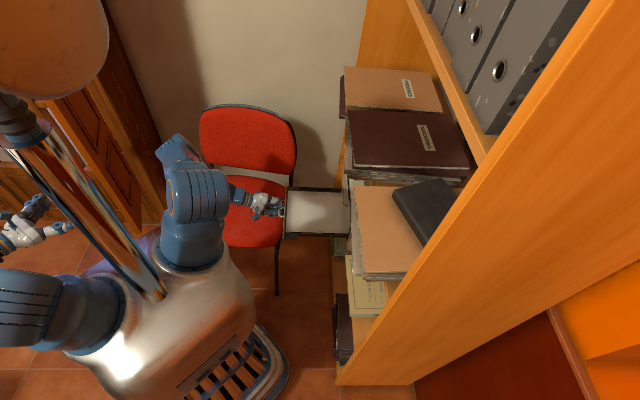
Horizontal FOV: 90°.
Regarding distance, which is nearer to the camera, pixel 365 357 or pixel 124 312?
pixel 124 312

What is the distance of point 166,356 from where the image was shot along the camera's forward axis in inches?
25.84

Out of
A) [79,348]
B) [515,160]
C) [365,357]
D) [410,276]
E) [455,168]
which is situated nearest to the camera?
[515,160]

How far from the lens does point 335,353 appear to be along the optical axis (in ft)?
4.61

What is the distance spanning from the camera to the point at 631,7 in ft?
0.71

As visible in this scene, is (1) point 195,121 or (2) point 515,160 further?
(1) point 195,121

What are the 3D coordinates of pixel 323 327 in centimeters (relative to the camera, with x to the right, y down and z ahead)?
(1.7, 63.4, 160.6)

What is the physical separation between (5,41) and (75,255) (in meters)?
1.90

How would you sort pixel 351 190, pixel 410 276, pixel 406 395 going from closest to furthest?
pixel 410 276
pixel 351 190
pixel 406 395

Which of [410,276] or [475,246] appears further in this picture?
[410,276]

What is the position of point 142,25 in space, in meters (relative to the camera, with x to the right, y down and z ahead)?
(-0.633, -0.622, 1.151)

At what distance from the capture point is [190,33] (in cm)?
117.5

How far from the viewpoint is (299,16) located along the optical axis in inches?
44.66

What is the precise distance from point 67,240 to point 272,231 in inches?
49.56

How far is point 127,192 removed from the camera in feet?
4.24

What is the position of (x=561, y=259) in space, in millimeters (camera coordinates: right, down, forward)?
(379, 93, 506)

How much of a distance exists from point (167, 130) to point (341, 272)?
1.11 m

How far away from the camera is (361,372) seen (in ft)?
4.00

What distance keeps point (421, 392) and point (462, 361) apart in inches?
17.24

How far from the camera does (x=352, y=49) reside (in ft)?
4.04

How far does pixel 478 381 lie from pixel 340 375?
534 mm

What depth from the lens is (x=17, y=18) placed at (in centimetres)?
23.4

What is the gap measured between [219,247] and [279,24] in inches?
32.98
